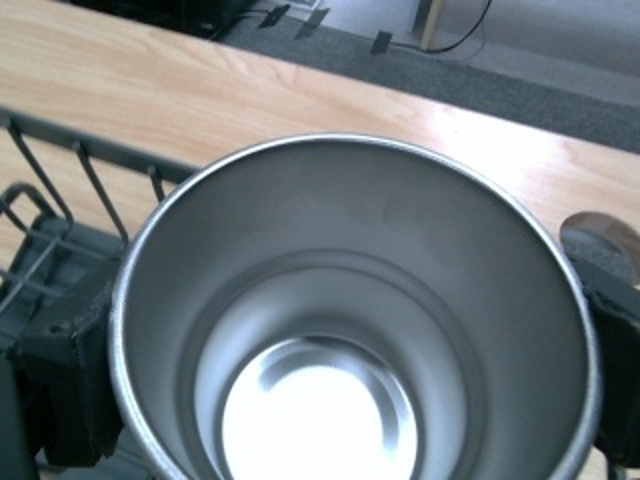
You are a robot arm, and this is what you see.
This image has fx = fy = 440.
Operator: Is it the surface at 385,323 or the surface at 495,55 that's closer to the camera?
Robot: The surface at 385,323
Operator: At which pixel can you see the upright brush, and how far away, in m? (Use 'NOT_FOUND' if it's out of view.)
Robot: NOT_FOUND
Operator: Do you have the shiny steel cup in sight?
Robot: Yes
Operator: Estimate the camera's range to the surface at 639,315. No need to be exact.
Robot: Approx. 0.07 m
